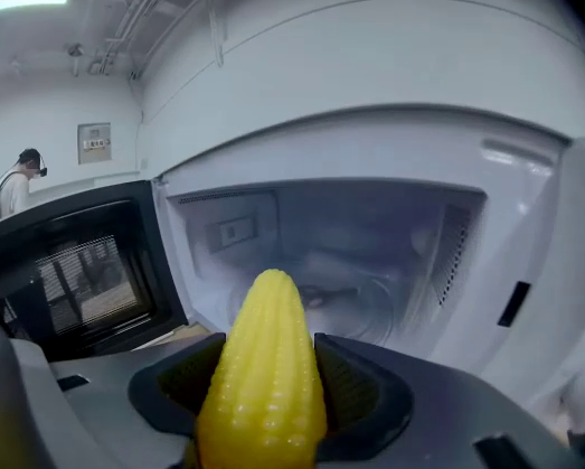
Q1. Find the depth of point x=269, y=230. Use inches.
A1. About 15.7 in from the camera.

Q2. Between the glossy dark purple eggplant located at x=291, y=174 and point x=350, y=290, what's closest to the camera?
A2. This image doesn't seem to have a glossy dark purple eggplant in it.

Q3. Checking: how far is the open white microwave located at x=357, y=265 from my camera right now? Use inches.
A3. About 13.6 in.

